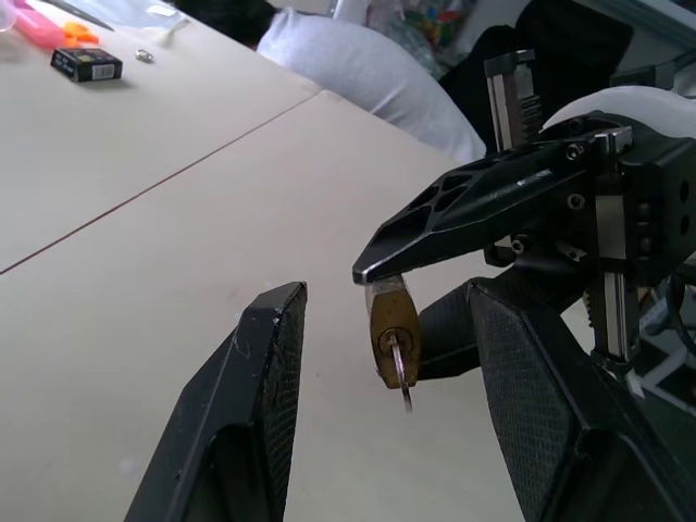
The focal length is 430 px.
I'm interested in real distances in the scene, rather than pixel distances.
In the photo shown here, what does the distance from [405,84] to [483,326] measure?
75.9cm

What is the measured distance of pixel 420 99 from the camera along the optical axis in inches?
31.27

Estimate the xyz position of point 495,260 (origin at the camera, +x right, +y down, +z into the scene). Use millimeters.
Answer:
(51, -1, 147)

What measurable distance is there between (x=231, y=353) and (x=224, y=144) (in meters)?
0.338

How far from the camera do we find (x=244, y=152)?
1.231 ft

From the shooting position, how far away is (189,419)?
61 mm

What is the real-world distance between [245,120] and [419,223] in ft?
1.186

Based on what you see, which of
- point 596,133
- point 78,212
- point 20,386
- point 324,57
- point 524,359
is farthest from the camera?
point 324,57

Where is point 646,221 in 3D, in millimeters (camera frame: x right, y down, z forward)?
(84, -12, 119)

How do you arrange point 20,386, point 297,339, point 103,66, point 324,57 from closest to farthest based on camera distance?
1. point 297,339
2. point 20,386
3. point 103,66
4. point 324,57

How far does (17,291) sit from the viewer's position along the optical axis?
0.634 ft

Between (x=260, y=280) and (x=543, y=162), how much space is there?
18.3cm

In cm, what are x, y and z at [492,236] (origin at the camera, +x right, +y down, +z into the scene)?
(3.7, -0.7, 11.0)

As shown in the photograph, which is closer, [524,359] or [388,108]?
[524,359]

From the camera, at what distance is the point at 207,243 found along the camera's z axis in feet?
0.884

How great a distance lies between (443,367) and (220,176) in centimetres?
26.0

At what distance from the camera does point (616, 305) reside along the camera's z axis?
0.129 metres

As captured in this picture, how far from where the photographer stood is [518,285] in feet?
0.452

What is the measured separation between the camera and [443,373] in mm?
130

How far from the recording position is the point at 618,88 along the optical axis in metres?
0.143

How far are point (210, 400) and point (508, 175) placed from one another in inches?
3.74

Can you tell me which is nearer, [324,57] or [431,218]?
[431,218]
